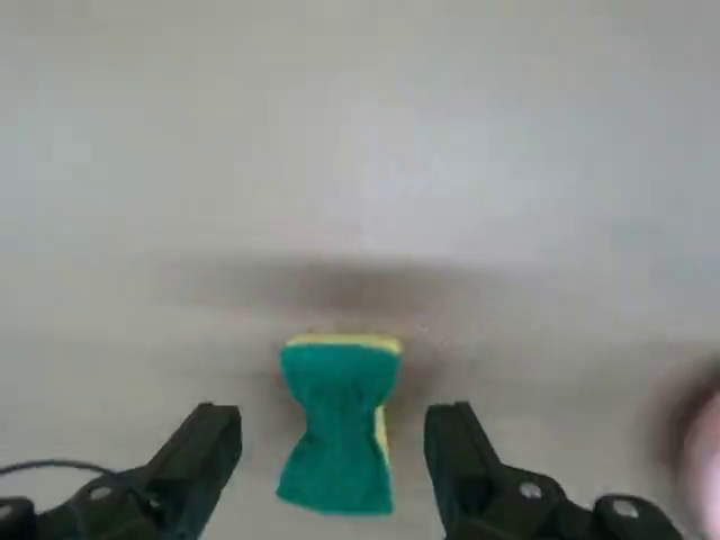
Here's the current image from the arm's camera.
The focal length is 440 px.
Question: Could you estimate how far the sponge at (x=338, y=430) is from the camera? Roughly is fine. Reply in plain English.
Answer: About 24 centimeters.

Question: How far away does the spot at pixel (x=30, y=254) sit from the point where this was shot? Roughly is fine. Reply in plain English.
Answer: 28 centimeters.

Question: What's the camera depth reading for the spot at pixel (x=264, y=221)? Roughly is fine. Reply in plain English.
Answer: Estimated at 27 centimeters.

